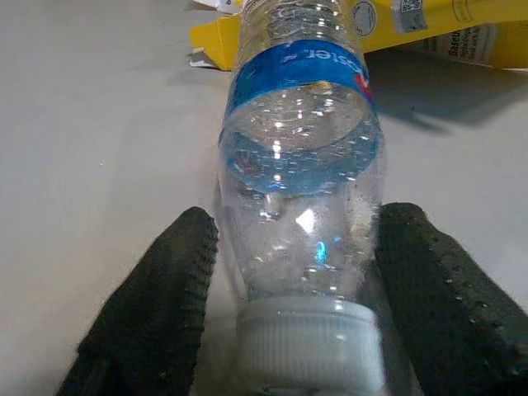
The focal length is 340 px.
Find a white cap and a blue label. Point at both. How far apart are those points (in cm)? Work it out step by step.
White cap: at (308, 344), depth ≈ 6.4 cm
Blue label: at (299, 62), depth ≈ 9.8 cm
Offset across the image ≈ 6.8 cm
Depth offset = 9.8 - 6.4 = 3.4 cm
Distance = √(offset across the image² + depth offset²) = √(6.8² + 3.4²) = 7.6 cm
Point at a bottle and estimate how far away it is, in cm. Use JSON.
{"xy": [301, 144], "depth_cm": 9.0}
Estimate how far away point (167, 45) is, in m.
0.256
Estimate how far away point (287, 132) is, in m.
0.092
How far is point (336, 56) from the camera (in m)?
0.100
